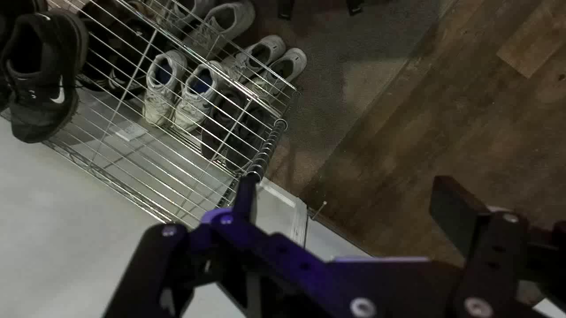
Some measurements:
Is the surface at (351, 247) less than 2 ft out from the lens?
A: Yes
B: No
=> B
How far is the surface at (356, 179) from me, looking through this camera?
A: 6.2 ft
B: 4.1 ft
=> B
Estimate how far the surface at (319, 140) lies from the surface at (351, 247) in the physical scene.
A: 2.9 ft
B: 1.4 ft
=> B
